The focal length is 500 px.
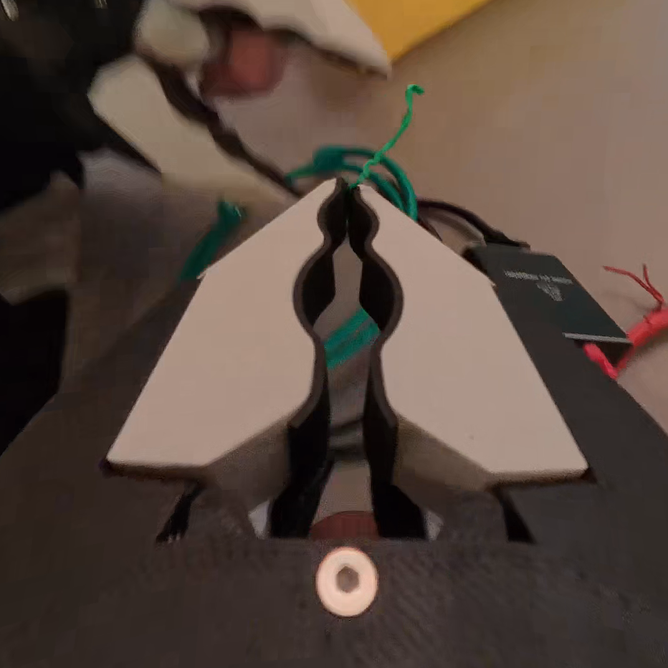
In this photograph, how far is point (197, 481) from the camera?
0.223ft

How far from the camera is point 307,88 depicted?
38.8 cm

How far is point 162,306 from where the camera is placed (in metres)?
0.090

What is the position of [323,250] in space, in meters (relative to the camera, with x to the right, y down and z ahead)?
(-0.002, -0.019, 0.103)

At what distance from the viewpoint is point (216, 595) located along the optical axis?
5.5 cm

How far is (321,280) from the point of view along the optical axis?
105 millimetres

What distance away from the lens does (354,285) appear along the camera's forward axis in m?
0.289

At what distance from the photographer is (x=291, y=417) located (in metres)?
0.074

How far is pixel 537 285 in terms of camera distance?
208mm

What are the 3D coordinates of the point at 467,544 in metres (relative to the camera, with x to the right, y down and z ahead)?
(0.014, 0.021, 0.058)

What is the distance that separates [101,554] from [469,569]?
39 mm

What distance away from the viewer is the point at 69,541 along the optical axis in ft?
0.205

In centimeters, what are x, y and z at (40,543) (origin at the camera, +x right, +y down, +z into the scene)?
(-3.2, 2.2, 6.3)
